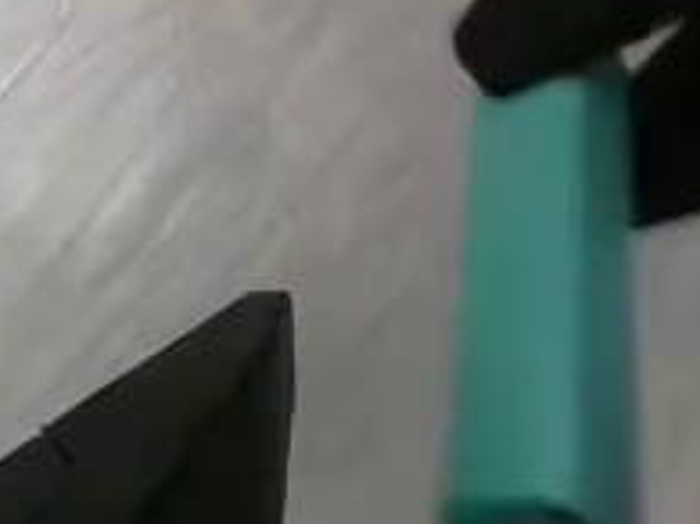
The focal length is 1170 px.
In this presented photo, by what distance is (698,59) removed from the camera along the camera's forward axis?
0.159 metres

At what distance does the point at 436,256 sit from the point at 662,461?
0.270 ft

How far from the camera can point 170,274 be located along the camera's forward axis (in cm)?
24.5

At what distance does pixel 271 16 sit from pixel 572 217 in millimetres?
163

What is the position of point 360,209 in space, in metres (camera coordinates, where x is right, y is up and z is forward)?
(0.003, 0.013, 0.276)

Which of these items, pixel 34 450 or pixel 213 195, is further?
pixel 213 195

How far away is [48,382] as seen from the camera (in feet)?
0.742

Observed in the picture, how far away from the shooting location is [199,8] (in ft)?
0.875

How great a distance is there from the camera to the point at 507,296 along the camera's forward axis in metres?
0.127

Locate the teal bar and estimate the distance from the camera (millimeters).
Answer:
[536, 339], 123 millimeters

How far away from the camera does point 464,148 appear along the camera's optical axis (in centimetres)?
29.7

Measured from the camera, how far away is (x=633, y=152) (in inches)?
5.98

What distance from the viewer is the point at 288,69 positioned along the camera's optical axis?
275mm

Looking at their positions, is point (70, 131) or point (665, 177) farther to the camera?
point (70, 131)

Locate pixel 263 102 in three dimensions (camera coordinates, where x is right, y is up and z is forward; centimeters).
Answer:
(-2.0, 3.7, 26.9)

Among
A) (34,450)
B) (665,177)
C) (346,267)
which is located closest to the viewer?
(34,450)

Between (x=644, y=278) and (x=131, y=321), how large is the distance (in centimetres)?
14.9
